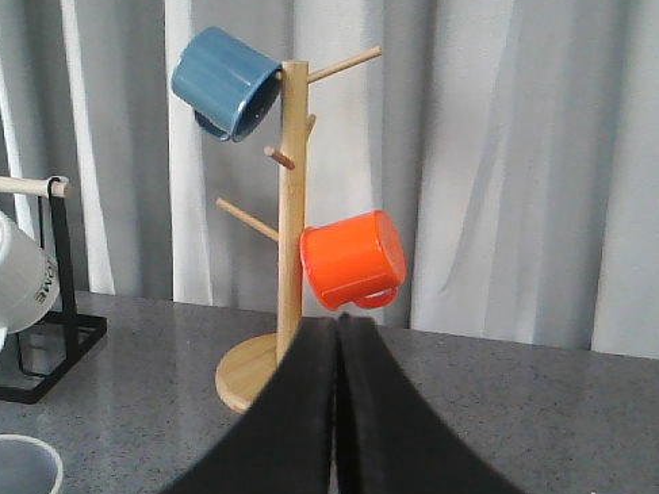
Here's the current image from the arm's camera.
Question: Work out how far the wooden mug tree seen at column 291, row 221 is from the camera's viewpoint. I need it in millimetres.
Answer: around 565 millimetres

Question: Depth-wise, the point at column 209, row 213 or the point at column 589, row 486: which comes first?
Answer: the point at column 589, row 486

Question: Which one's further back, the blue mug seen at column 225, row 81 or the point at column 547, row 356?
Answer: the point at column 547, row 356

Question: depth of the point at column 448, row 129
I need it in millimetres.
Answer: around 633 millimetres

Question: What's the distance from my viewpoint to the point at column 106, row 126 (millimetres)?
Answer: around 710 millimetres

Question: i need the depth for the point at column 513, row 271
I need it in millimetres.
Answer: around 679 millimetres

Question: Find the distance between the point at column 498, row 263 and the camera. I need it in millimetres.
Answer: around 669 millimetres

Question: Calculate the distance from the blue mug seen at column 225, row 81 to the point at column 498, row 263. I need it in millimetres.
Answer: around 329 millimetres

